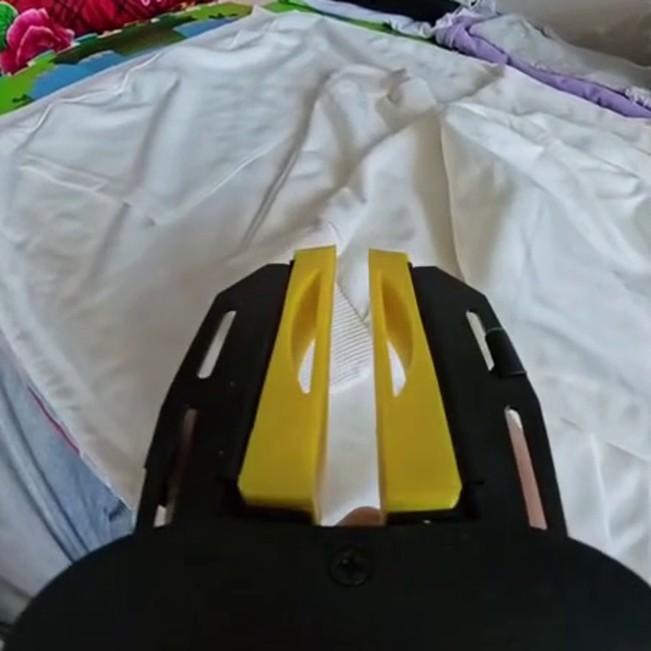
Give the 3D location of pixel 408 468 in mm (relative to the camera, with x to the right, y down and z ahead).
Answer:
(14, 25, 67)

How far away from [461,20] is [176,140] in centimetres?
63.7

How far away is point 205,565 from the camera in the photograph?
0.051 metres

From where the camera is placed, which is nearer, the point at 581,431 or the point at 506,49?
the point at 581,431

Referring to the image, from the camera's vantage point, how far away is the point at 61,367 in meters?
0.283

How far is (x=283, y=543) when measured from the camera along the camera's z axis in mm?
54

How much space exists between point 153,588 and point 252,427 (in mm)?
33

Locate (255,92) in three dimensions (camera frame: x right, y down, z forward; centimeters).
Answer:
(-9.5, -29.7, 46.4)

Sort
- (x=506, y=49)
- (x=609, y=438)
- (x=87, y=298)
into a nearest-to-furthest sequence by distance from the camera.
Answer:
(x=609, y=438), (x=87, y=298), (x=506, y=49)

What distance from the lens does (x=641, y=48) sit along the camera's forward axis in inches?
25.94

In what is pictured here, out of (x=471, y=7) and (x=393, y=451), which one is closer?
(x=393, y=451)

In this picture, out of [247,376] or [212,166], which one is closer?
[247,376]

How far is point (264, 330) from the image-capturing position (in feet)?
0.297

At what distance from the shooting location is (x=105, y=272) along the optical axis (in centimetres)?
30.3

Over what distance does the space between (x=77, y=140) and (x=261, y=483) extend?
18.77 inches

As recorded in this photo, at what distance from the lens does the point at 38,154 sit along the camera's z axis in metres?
0.365

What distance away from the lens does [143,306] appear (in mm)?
289

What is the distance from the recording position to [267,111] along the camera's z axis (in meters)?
0.437

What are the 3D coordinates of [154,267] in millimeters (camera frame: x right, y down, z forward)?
(-137, -43, 306)

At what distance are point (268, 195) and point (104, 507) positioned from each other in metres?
0.509

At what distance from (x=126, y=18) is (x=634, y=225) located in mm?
891

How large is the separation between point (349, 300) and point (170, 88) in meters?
0.388

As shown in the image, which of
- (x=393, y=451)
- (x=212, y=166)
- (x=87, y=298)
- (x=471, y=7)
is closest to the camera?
(x=393, y=451)
